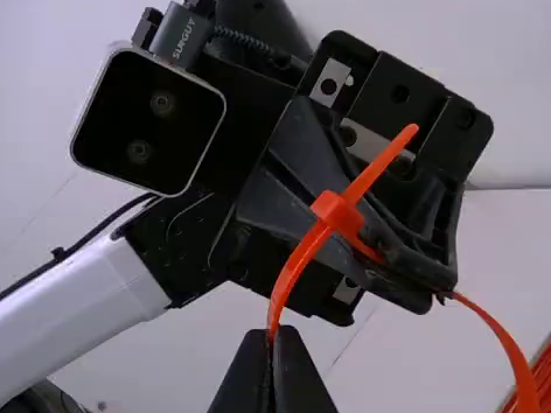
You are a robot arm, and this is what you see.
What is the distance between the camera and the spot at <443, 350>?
~67 cm.
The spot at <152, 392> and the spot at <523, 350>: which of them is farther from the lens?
The spot at <152, 392>.
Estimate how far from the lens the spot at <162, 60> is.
~15 cm.
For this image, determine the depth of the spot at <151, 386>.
~84 cm.
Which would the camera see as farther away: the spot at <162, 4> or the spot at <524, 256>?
The spot at <162, 4>.
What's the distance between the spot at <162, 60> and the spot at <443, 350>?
~65 cm.
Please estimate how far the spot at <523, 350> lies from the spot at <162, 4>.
~80 cm.
